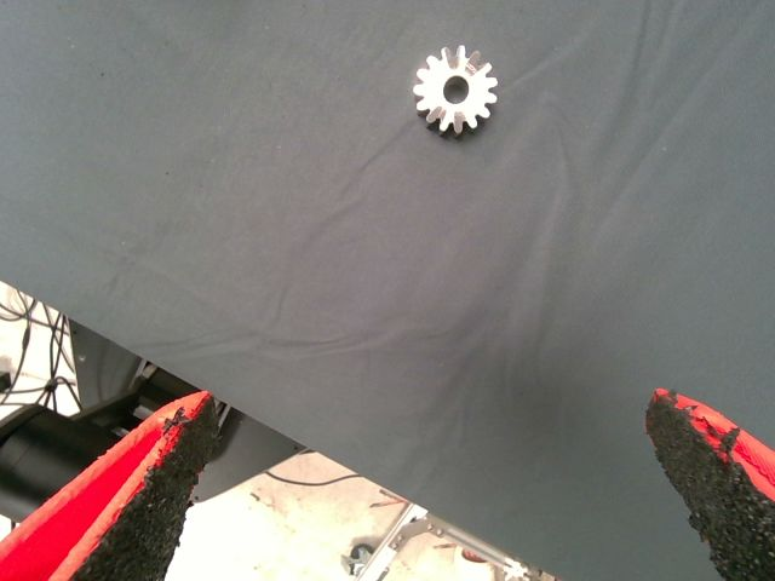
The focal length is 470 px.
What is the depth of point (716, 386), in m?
0.354
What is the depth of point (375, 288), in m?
0.347
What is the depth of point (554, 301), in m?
0.344
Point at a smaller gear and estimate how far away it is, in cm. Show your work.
Position in the image: (453, 87)
Opposite edges: (426, 60), (484, 117)
Size in pixels = sqrt((484 - 426)^2 + (117 - 60)^2) = 81 px
Physical size: about 5.1 cm
Distance from the camera = focal length * physical size / size in pixels = 470 * 5.1 / 81 = 29.6 cm
